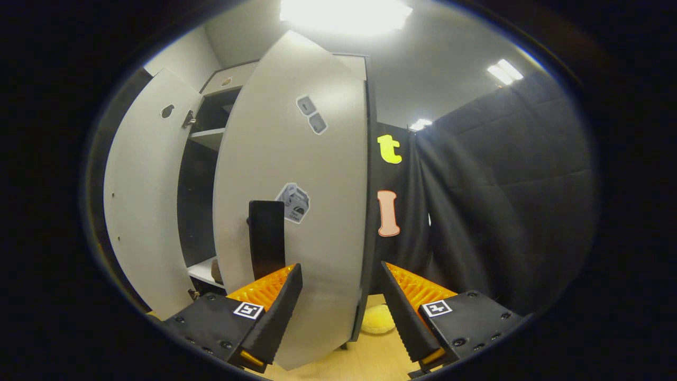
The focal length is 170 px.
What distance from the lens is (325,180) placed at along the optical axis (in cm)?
26.8

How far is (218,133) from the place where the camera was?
34.0 centimetres

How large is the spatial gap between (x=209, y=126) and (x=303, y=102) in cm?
39.8

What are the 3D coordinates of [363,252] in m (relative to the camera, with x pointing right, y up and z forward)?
(0.041, -0.114, 0.278)

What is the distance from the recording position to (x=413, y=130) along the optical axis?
1311mm

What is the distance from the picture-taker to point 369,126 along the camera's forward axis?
0.290 metres

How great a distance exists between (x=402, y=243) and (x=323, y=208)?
0.975 metres

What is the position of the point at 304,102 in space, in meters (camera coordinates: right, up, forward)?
(-0.064, 0.193, 0.265)

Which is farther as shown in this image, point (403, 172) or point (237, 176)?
point (403, 172)

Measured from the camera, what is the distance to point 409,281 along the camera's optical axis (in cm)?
10.0

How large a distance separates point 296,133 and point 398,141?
4.030 ft

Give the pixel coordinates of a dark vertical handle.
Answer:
[266,238]

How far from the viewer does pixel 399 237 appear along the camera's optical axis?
1.068m

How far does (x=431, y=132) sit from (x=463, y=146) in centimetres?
37.6

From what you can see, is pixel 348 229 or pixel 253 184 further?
pixel 348 229

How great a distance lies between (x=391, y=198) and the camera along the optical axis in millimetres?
1114

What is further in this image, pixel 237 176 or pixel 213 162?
pixel 213 162

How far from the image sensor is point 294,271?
0.428 ft
